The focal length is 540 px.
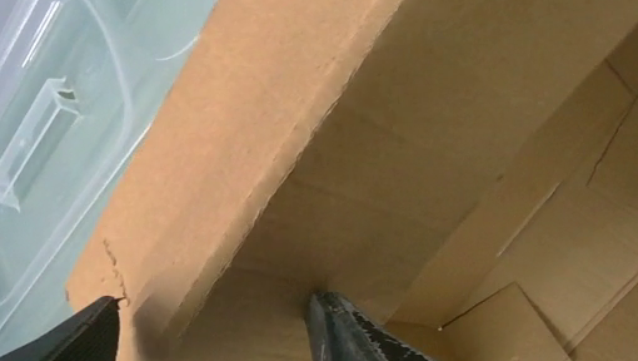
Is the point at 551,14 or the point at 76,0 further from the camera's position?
the point at 76,0

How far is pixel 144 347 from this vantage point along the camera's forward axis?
141mm

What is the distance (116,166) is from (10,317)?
0.130 meters

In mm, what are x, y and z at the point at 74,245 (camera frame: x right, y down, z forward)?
(-124, 32, 258)

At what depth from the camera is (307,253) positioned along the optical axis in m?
0.136

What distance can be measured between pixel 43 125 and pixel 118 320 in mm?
192

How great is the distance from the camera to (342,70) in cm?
11.9

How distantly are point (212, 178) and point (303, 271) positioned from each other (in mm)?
34

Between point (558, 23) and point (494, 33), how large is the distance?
17 mm

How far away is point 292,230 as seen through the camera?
0.428 feet

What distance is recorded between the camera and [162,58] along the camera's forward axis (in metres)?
0.231

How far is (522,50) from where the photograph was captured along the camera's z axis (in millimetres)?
131

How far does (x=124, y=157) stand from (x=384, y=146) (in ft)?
0.491

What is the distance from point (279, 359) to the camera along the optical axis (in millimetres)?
151

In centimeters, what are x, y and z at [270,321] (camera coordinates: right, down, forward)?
(-1.3, 3.8, 14.2)

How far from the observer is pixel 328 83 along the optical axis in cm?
12.0

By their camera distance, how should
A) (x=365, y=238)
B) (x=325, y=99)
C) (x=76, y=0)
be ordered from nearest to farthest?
(x=325, y=99)
(x=365, y=238)
(x=76, y=0)

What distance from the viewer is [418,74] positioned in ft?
0.404

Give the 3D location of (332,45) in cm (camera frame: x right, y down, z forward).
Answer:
(0.2, -2.9, 12.2)

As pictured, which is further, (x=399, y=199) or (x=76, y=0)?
(x=76, y=0)

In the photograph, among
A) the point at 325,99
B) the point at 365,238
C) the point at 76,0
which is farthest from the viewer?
the point at 76,0

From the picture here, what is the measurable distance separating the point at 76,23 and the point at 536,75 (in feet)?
0.777

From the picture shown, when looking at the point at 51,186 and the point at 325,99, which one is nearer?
the point at 325,99
